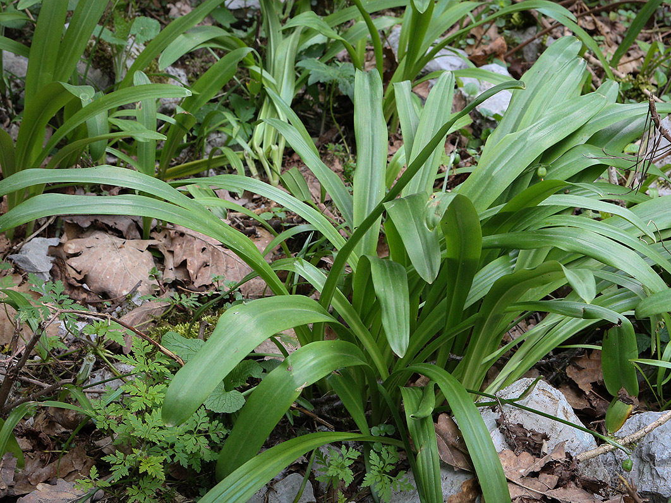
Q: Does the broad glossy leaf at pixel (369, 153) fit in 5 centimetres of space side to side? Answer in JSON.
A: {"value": true}
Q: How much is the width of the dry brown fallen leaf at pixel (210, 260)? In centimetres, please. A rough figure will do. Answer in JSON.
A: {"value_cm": 6}
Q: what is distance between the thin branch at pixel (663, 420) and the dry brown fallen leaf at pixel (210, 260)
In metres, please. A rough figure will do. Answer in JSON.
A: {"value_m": 0.50}
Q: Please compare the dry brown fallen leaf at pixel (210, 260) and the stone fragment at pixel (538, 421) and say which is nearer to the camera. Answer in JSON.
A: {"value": "stone fragment"}
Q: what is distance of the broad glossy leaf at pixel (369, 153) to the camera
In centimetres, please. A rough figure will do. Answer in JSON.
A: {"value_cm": 60}
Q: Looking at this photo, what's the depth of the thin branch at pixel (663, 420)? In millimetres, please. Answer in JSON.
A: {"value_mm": 518}
